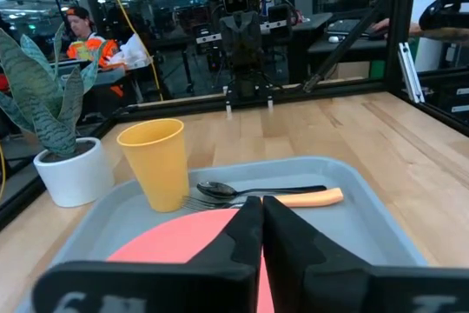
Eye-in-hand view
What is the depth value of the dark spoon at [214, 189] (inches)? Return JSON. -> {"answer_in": 15.2}
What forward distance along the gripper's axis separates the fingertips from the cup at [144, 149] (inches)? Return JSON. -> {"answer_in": 7.8}
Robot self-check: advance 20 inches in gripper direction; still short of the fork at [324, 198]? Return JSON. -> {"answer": false}
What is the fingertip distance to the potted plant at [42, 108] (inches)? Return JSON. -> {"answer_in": 15.0}
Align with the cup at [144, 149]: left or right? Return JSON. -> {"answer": "left"}
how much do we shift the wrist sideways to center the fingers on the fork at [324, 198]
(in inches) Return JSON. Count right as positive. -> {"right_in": 3.9}
